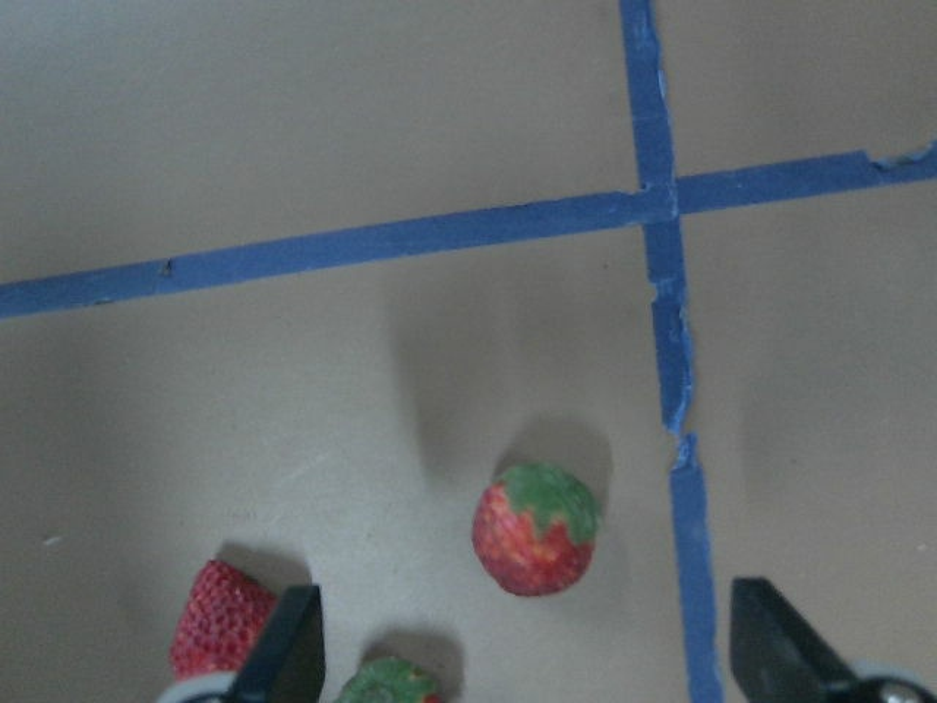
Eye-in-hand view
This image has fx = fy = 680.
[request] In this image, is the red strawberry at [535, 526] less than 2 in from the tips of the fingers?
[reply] yes
